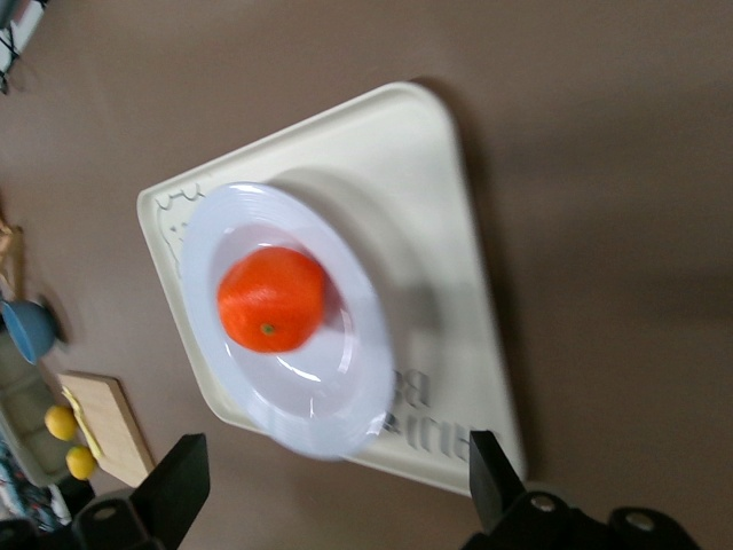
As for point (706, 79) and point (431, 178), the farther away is point (431, 178).
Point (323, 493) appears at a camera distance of 43.8 cm.
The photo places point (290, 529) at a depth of 51.1 cm.
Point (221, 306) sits 29.2 cm from the camera.
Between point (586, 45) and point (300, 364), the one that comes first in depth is point (586, 45).
